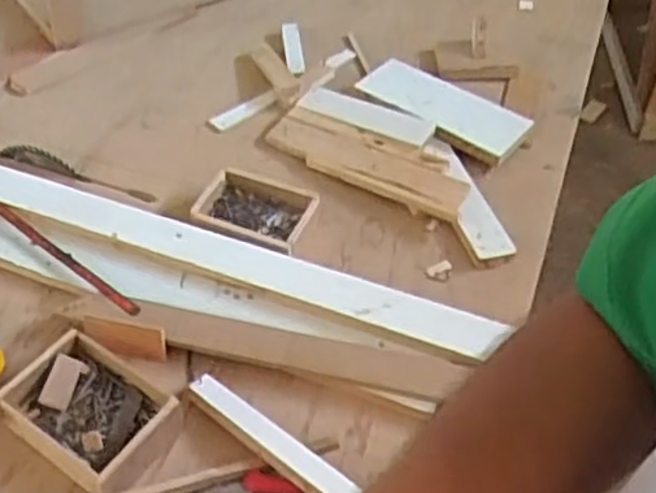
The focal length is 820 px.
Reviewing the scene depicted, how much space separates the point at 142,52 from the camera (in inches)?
50.54

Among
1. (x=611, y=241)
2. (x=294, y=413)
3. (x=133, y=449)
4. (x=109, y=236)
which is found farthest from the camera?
(x=109, y=236)

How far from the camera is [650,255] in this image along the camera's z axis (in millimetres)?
391

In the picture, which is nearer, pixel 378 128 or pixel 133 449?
pixel 133 449

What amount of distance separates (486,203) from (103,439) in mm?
521

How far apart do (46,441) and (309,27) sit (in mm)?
896

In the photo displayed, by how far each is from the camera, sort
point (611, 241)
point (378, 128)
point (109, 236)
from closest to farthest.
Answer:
point (611, 241) < point (109, 236) < point (378, 128)

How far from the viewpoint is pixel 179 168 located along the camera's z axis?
1063mm

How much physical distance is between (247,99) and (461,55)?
0.338 meters

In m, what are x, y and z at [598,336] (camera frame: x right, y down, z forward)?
(0.128, 0.042, 0.404)

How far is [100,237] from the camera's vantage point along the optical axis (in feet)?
2.997

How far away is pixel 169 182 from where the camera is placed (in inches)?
41.17

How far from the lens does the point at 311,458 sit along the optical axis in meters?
0.747

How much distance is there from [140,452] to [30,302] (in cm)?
24.5

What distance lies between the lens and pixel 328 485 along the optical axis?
28.77 inches

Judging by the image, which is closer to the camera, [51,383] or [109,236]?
[51,383]

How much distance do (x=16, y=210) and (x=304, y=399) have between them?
412 mm

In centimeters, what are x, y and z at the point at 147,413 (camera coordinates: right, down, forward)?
(-17.2, 15.8, 77.4)

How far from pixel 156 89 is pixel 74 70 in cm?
12.7

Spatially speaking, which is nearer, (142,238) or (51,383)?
(51,383)

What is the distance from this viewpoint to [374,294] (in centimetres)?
87.0

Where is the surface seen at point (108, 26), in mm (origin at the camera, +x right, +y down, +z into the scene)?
(-353, -353, 1278)

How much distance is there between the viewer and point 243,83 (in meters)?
1.199
